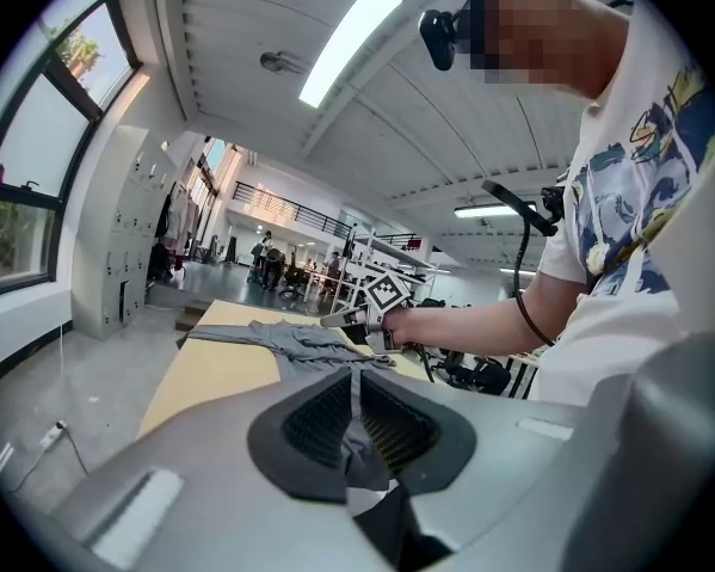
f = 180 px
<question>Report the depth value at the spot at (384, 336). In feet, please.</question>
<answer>About 1.2 ft from the camera.</answer>
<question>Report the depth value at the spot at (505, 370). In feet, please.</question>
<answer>About 5.3 ft from the camera.</answer>
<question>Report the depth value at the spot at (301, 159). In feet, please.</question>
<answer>About 8.0 ft from the camera.</answer>
